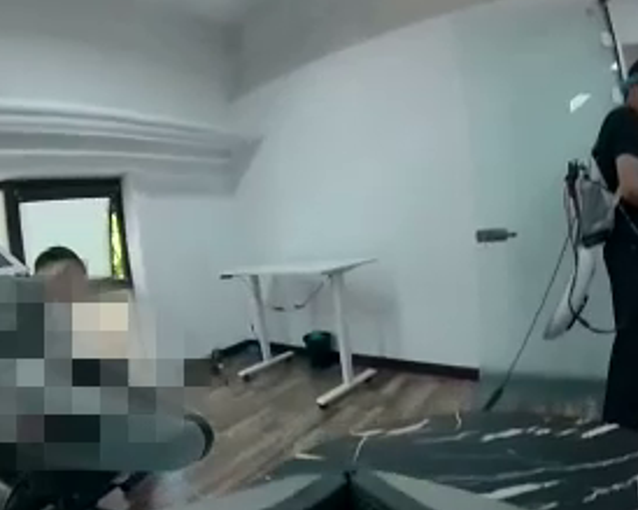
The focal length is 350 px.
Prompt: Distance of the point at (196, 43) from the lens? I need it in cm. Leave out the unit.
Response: 303

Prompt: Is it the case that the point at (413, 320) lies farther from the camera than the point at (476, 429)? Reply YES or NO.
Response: YES

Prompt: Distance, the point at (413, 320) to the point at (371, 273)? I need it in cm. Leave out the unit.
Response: 46

